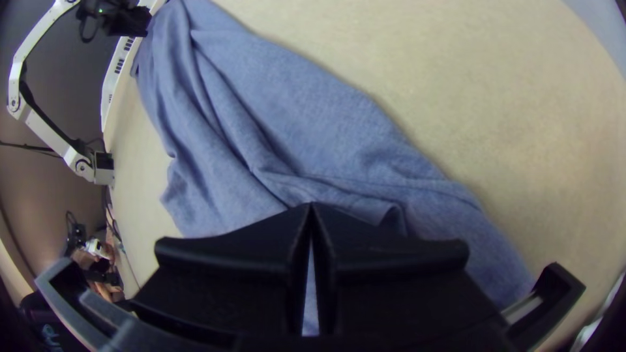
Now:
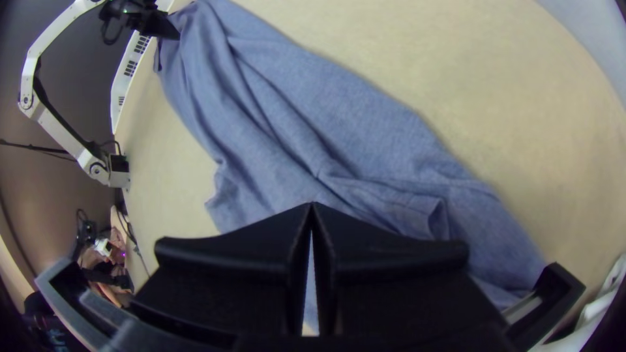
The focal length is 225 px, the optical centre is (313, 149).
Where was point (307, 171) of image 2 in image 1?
[244, 165]
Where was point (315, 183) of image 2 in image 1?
[249, 179]
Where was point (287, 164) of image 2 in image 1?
[224, 159]
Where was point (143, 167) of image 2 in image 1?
[124, 163]
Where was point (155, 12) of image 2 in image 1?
[132, 10]
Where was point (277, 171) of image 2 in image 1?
[215, 166]
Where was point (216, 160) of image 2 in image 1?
[170, 154]
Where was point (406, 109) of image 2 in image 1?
[357, 92]
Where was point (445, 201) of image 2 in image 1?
[402, 207]
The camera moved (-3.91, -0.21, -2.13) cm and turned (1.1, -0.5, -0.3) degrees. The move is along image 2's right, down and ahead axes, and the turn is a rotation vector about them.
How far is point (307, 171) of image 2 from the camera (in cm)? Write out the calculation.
Same point in image 1: (244, 165)
Lens distortion: small
Corrected for the turn = (244, 165) rotated by (-1.1, 0.5, 0.3) degrees = (246, 169)
Disparity in x = 246 − 307 = -61 px
Pixels from centre = 246 − 313 = -67 px
Depth = (focal length × move right − pixels from centre × move ahead) ÷ disparity = (225 × (-3.91) − (-67) × (-2.13)) ÷ (-61) = (-879.75 − 142.71) ÷ (-61) = -1022.46 ÷ (-61) = 16.8 cm
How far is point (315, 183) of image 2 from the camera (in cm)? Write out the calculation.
Same point in image 1: (249, 179)
Lens distortion: small
Corrected for the turn = (249, 179) rotated by (-1.1, 0.5, 0.3) degrees = (251, 183)
Disparity in x = 251 − 315 = -64 px
Pixels from centre = 251 − 313 = -62 px
Depth = (focal length × move right − pixels from centre × move ahead) ÷ disparity = (225 × (-3.91) − (-62) × (-2.13)) ÷ (-64) = (-879.75 − 132.06) ÷ (-64) = -1011.81 ÷ (-64) = 15.8 cm
